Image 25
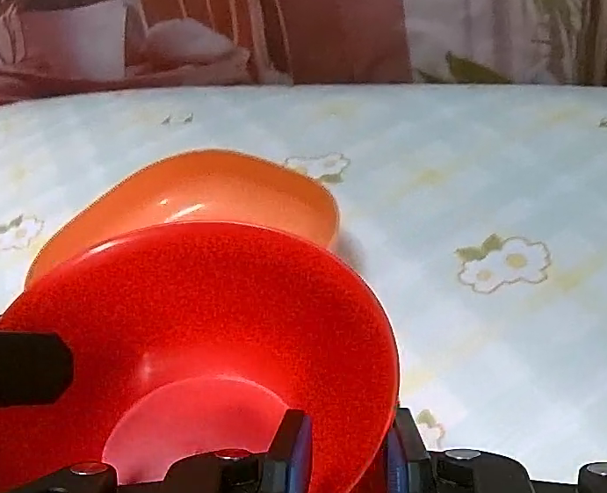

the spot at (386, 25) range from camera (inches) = 21.1
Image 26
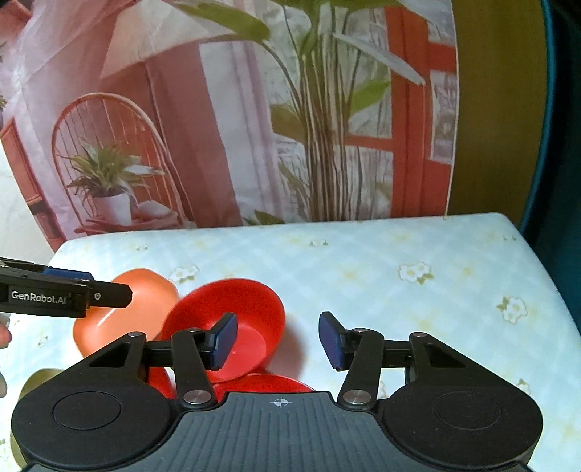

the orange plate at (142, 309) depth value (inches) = 12.8
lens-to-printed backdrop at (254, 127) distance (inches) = 16.4
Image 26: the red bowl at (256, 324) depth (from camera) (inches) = 10.8
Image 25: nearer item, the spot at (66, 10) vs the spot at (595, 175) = spot at (595, 175)
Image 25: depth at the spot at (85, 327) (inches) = 7.6
